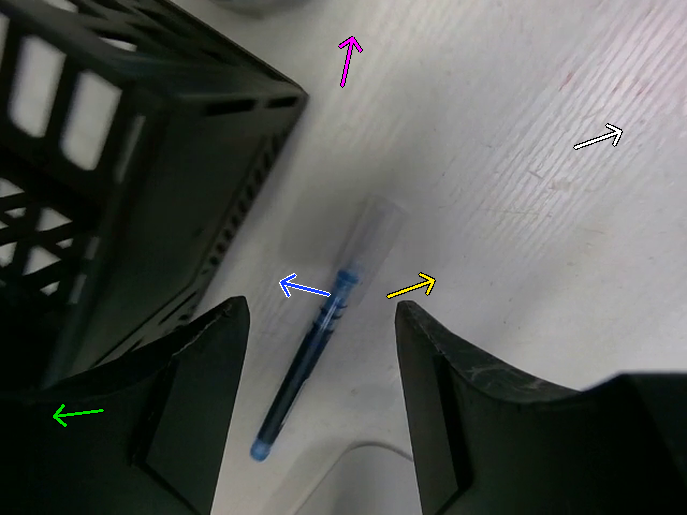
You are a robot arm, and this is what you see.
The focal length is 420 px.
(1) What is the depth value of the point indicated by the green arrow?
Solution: ~50 mm
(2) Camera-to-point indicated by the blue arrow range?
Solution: ~173 mm
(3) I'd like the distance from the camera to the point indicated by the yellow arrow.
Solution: ~160 mm
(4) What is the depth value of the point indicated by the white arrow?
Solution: ~130 mm
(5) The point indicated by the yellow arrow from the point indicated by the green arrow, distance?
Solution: ~132 mm
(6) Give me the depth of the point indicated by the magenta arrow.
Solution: ~135 mm
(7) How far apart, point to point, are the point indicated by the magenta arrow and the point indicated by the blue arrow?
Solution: ~93 mm
